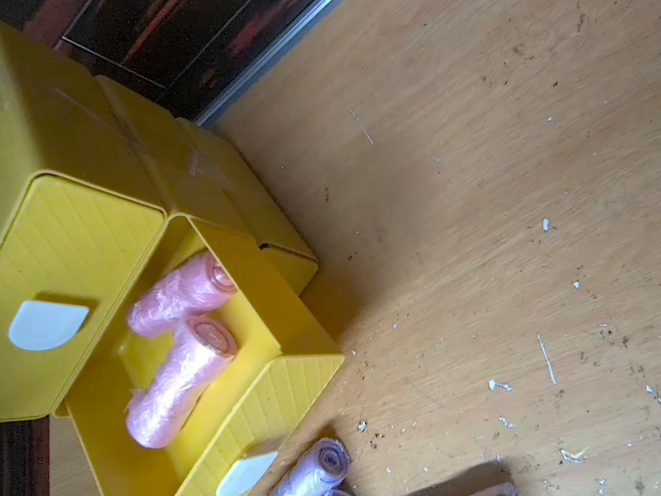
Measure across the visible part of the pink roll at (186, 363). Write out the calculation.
Actual size ~ 10.3 cm
Edges: (133, 436), (218, 322)
Size in the image = sqrt((218 - 133)**2 + (436 - 322)**2) = 142 px
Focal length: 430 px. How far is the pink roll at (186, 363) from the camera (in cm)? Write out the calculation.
Depth = focal length * actual size / size in the image = 430 * 10.3 / 142 = 31.2 cm
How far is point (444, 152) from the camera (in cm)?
36.0
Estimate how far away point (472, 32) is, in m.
0.364
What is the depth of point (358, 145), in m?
0.411
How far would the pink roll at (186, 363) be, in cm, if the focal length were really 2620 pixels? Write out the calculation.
Depth = focal length * actual size / size in the image = 2620 * 10.3 / 142 = 190.0 cm
